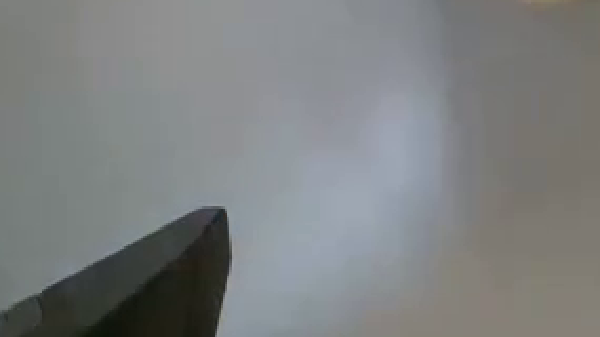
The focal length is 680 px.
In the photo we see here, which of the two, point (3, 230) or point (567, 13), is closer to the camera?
point (567, 13)

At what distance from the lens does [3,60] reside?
417 mm

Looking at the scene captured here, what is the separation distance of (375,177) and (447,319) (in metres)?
0.074

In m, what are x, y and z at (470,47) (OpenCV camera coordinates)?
(0.079, -0.056, 0.305)

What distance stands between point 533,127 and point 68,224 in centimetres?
25.8

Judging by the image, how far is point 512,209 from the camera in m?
0.300

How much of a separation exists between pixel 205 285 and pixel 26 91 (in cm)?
34.6

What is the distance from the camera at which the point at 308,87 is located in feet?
1.114

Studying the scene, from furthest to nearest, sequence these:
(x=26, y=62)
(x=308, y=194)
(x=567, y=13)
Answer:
(x=26, y=62), (x=308, y=194), (x=567, y=13)

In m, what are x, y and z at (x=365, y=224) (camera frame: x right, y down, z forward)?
(0.032, 0.027, 0.329)

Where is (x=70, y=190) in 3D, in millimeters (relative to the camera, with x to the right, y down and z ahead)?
(-123, 11, 400)

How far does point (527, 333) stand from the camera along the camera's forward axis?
30.0 cm

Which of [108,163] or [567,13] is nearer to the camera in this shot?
[567,13]

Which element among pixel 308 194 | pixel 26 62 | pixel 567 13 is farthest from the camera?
pixel 26 62

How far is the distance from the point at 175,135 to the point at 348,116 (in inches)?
3.79

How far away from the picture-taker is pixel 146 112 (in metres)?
0.379

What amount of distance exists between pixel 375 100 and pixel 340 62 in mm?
26

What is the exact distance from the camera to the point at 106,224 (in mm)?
391

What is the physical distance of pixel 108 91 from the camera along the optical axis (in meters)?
0.388

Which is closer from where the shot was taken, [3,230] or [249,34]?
[249,34]

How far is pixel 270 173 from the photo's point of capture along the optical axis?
34.9 cm

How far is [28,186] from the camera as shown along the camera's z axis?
16.21 inches

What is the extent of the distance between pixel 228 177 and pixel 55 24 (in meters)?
0.137
